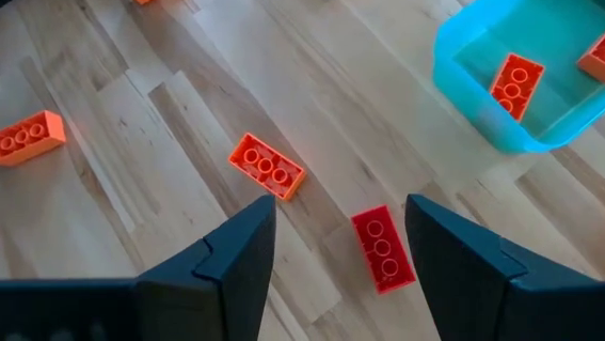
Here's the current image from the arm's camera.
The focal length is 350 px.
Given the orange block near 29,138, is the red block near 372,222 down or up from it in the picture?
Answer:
down
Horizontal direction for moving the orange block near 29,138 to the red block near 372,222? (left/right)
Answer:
right
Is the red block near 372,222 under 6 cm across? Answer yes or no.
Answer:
yes
